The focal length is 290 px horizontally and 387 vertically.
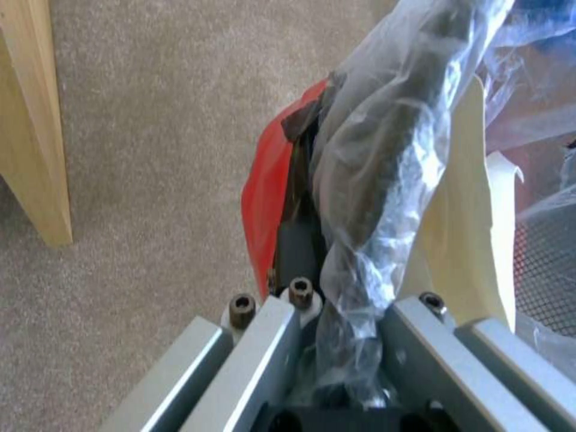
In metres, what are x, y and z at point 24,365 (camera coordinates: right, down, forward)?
(-0.253, 0.109, 0.280)

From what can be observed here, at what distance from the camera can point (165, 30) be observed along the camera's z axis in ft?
1.410

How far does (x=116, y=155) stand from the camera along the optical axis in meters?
0.366

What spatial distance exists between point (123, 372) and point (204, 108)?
28.5cm

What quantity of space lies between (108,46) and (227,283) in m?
0.288

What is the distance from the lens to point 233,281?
1.370 ft

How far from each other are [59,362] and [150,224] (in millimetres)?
140

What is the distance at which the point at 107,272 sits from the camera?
0.333 metres

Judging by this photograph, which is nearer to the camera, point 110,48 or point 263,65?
point 110,48

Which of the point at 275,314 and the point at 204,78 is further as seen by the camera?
the point at 204,78

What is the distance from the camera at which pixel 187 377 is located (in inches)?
2.81

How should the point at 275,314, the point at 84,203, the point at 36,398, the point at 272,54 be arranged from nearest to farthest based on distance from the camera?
the point at 275,314 < the point at 36,398 < the point at 84,203 < the point at 272,54

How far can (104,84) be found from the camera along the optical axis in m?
0.378

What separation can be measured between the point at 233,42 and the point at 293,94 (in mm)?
129

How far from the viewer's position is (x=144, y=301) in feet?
1.140

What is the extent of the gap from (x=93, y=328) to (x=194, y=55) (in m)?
0.316

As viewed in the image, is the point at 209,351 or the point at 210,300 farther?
the point at 210,300

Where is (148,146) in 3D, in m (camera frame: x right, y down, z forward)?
(-0.183, -0.069, 0.385)

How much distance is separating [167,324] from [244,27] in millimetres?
393

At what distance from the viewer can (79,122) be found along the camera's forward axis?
0.362m

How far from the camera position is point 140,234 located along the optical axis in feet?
1.179

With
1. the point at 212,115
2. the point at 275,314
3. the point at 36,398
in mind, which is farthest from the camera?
the point at 212,115

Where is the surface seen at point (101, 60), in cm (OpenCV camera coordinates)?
(-24.6, -15.4, 38.3)
